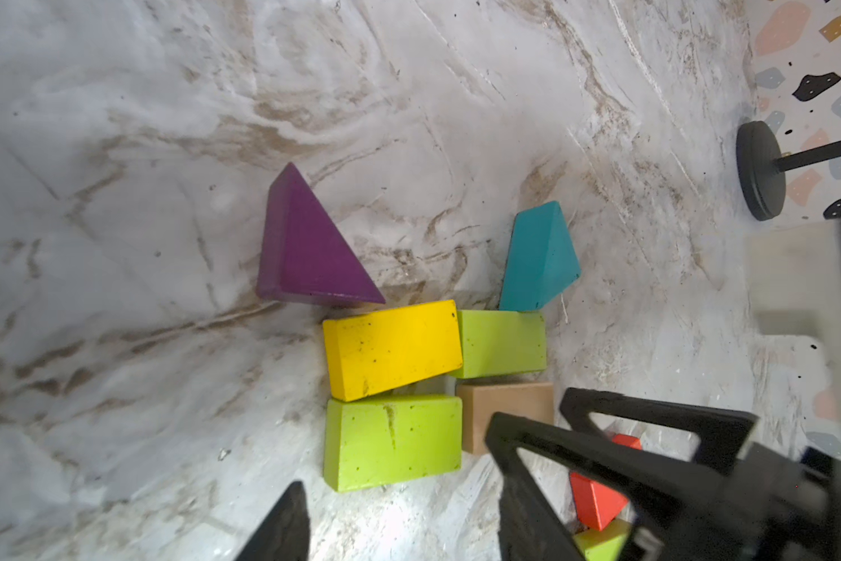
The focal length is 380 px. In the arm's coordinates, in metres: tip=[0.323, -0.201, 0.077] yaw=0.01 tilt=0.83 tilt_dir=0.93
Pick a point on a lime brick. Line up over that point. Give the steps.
Lime brick: pixel (393, 434)
Going straight down, the gripper lands at: (311, 440)
Offset right in the image ≈ 0.028 m
Offset up in the image ≈ 0.002 m
Image right, in the arm's axes = (cos(yaw), sin(yaw)) = (cos(0.01), sin(0.01)) = (1.000, 0.010)
Image up, in the arm's axes = (-sin(yaw), cos(yaw)) = (-0.010, 1.000)
Move = offset right * image right + offset up * image up = 0.028 * (1.000, 0.010) + 0.002 * (-0.010, 1.000) = (0.028, 0.002) m
Target = tip + move = (0.323, -0.201) + (0.028, 0.002) = (0.351, -0.199) m
Length of the move = sqrt(0.028^2 + 0.002^2) = 0.028 m
Lined up to begin with (within 0.02 m)? 0.028 >= 0.02, so no
